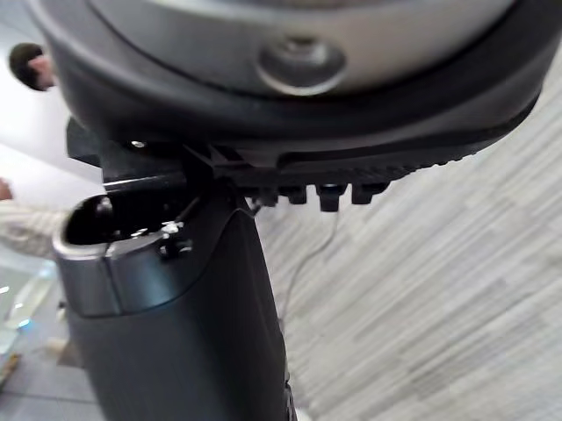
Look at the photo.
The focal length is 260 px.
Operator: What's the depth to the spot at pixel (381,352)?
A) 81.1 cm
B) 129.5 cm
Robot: A
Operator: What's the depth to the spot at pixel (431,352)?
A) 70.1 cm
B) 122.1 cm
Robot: A
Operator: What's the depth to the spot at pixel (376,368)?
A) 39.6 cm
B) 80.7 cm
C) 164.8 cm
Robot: B
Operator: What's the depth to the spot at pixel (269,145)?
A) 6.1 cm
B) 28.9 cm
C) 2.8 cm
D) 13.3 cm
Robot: A
